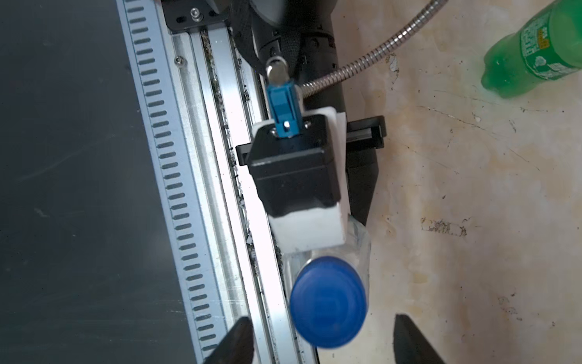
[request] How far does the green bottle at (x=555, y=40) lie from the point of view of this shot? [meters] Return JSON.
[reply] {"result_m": 0.192}
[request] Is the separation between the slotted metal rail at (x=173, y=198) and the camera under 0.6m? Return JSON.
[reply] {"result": true}
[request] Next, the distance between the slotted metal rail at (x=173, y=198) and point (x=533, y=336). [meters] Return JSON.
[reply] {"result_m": 0.461}
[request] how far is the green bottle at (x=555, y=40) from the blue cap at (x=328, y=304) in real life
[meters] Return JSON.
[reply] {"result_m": 0.272}
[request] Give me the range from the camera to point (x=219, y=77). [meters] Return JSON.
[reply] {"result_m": 0.310}
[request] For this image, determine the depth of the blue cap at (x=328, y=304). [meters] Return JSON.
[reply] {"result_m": 0.101}
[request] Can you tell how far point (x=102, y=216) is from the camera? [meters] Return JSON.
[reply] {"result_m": 0.319}
